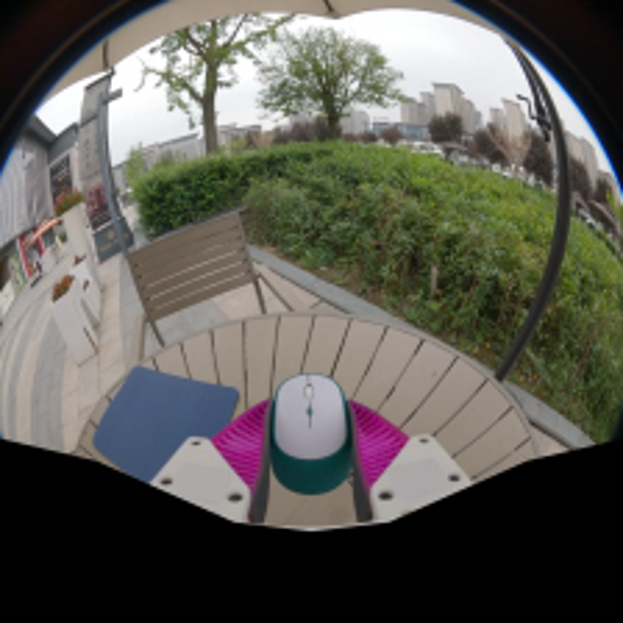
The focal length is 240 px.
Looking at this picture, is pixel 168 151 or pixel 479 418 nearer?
pixel 479 418

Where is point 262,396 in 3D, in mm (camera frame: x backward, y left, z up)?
(-341, 72, -127)

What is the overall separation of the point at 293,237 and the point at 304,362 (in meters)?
1.961

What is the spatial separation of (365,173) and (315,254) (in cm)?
97.1

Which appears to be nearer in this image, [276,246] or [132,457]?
[132,457]

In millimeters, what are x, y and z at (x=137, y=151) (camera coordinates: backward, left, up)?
(-2843, 3296, 3009)

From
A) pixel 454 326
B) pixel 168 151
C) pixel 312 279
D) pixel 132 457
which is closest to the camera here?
pixel 132 457

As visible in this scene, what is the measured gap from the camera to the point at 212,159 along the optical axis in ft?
8.348

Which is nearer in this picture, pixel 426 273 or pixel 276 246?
pixel 426 273

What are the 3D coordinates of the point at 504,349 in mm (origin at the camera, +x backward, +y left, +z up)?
(-1099, -1160, -231)

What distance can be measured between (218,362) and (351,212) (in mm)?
1800

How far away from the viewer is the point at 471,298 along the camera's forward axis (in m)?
1.174

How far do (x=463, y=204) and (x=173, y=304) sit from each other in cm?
179.3

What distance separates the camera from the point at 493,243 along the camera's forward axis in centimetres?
101.3

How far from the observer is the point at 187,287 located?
820 millimetres

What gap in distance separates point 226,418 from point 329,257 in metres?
1.947

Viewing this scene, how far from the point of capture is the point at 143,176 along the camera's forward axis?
2.123 m

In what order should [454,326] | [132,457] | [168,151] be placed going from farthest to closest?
[168,151] → [454,326] → [132,457]

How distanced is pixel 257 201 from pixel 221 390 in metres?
2.510

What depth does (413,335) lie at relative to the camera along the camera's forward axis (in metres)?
0.410

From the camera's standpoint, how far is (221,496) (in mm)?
60

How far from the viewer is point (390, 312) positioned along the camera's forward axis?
5.224 ft

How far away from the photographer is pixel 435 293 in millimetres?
1430
